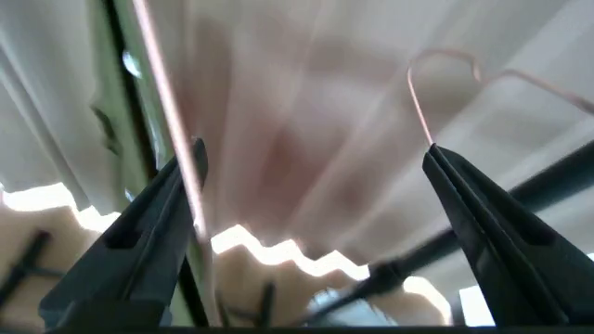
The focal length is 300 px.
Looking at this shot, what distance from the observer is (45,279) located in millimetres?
824

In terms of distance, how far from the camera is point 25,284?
2.634 ft

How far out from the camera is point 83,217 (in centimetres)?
90.3

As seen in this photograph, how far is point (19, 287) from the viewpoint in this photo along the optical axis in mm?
796

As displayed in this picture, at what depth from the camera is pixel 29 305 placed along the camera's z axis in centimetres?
79.1

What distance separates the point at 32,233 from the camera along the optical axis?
0.85 m
